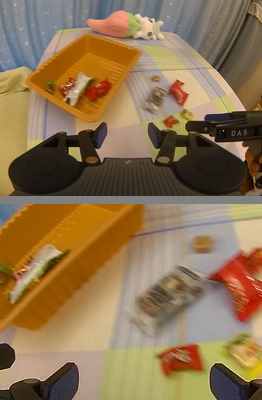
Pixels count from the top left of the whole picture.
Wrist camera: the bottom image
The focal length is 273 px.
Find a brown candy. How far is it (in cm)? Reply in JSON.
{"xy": [202, 242], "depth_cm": 31.7}
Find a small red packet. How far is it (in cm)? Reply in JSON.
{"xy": [179, 358], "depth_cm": 23.4}
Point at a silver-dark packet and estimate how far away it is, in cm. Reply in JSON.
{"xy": [168, 299], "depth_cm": 26.9}
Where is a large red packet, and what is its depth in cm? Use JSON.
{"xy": [247, 284], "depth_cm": 24.4}
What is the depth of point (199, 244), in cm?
31.9
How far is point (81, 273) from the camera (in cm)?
32.6
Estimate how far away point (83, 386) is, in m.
0.263
